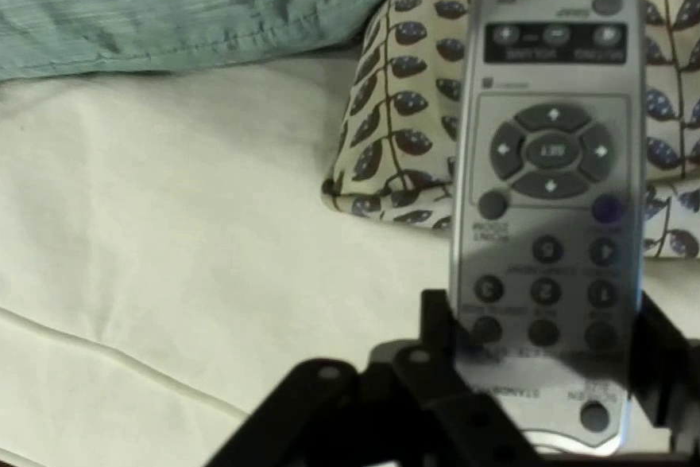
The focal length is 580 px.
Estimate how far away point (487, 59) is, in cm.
15.7
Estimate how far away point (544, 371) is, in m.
0.152
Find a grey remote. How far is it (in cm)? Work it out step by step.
Location: (547, 265)
Endpoints: (454, 210), (640, 216)
Apparent size = sqrt((640 - 454)^2 + (216 - 210)^2) = 186 px
Actual size ≈ 4.7 cm
Depth = focal length * actual size / apparent size = 580 * 4.7 / 186 = 14.7 cm
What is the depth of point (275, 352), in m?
0.299
